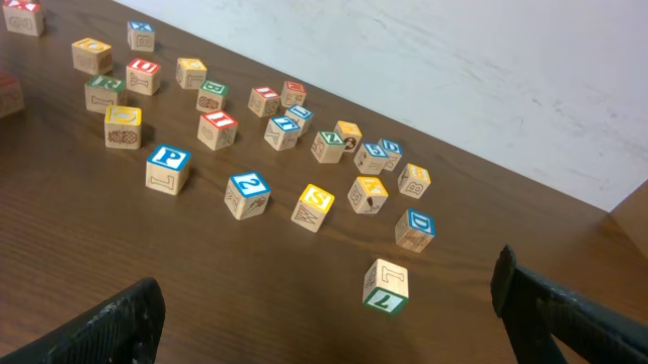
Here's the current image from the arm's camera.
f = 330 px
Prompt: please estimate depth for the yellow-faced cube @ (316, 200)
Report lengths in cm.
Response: 31.9cm or so.

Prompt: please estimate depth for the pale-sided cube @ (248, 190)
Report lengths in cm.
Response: 29.6cm or so.

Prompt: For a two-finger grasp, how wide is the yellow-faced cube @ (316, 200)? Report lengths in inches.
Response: Best guess: 1.1in.

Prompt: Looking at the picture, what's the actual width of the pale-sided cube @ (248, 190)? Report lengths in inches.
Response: About 1.8in, judging by the image.

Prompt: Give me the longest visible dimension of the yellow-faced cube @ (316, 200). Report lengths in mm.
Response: That's around 41mm.

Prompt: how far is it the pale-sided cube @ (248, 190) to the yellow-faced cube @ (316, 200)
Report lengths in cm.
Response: ~6.6cm

